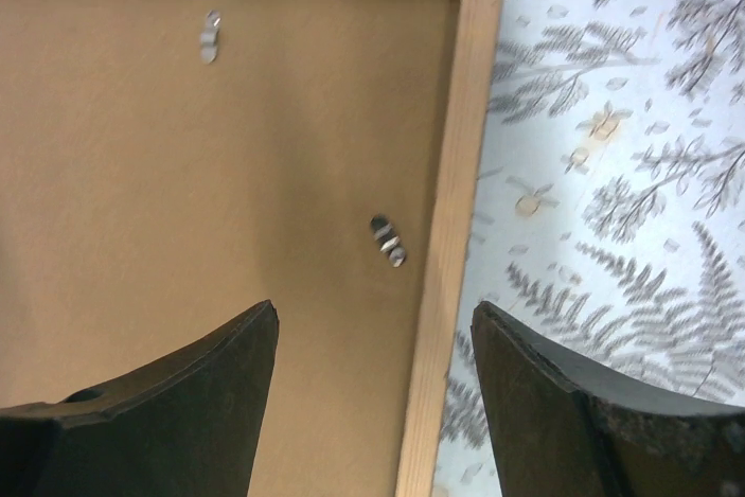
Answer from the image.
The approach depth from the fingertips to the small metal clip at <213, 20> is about 5.2 in.
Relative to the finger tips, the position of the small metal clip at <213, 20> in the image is higher.
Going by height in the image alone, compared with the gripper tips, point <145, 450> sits lower.
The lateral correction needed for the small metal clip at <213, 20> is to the left.
